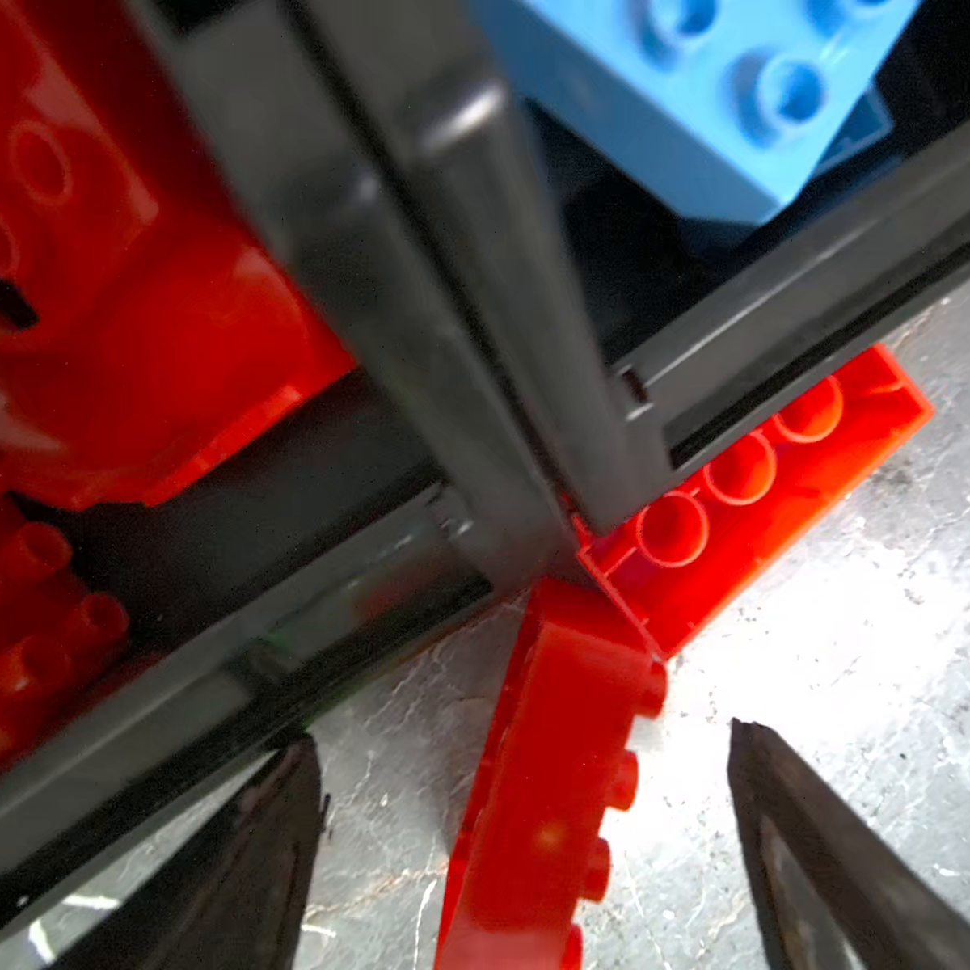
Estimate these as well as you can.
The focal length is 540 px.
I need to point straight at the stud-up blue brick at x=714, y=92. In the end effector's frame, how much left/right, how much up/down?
2.4 cm to the right, then 9.6 cm up
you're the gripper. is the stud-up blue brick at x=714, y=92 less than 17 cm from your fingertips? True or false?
true
